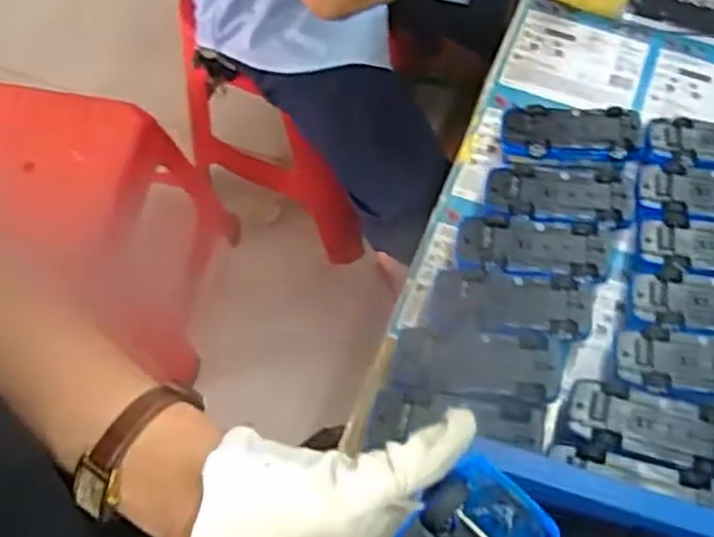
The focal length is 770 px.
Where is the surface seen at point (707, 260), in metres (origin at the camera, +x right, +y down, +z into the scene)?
(0.298, -0.007, 0.621)

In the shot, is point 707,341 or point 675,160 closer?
point 707,341

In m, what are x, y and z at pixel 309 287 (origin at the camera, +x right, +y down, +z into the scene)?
(-0.083, 0.034, 1.472)

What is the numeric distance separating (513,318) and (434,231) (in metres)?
0.132

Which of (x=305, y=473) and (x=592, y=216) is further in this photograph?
(x=592, y=216)

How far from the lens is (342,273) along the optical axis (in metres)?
1.479

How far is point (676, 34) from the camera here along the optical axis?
30.28 inches

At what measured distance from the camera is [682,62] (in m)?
0.762

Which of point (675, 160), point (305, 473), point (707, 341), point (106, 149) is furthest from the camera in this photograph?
point (106, 149)

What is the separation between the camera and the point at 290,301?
4.796 ft

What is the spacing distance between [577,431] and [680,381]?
92 mm

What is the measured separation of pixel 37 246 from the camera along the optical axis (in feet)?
3.778

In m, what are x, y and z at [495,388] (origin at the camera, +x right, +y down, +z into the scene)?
(0.109, 0.092, 0.590)

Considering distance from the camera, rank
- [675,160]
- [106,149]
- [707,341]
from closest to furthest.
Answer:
[707,341] < [675,160] < [106,149]

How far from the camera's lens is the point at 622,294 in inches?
25.93

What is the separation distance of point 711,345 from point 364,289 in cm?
90.5

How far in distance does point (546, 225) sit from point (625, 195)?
0.249ft

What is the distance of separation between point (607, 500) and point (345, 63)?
2.205 ft

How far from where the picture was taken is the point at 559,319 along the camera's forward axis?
0.604 metres

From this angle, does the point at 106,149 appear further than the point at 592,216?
Yes

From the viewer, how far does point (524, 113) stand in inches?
27.68

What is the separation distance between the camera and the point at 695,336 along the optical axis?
0.595m

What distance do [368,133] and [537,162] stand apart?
1.089 feet
